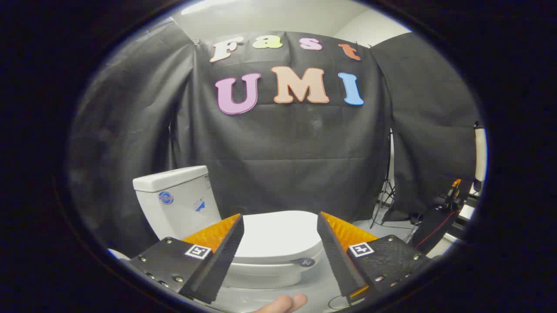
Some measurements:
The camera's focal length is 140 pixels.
Between the point at (309,66) and the tank at pixel (174,195), the more distant from the lens is the point at (309,66).
The straight-line distance between the point at (277,77) and the tank at pixel (174,195) is 951 millimetres.
The estimated depth of the point at (281,190) from the camera is 865 millimetres.
As far as I can tell, the point at (312,163) is 861 millimetres from the camera.
When the point at (159,158) and the point at (277,77) are compared by distance to the camera, the closer is the point at (159,158).
